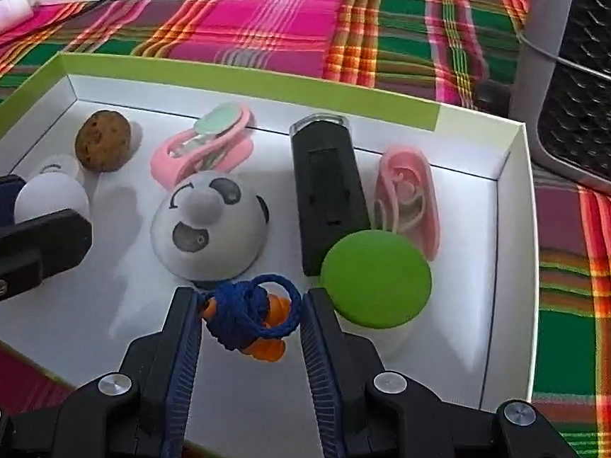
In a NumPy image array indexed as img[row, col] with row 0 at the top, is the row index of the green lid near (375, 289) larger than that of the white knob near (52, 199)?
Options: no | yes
yes
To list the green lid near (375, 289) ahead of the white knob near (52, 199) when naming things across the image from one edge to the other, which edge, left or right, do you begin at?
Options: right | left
right
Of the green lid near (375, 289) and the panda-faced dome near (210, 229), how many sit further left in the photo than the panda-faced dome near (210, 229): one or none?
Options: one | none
none
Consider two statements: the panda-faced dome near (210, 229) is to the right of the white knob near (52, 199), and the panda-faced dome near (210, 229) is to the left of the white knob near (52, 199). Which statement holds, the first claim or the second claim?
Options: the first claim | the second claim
the first claim
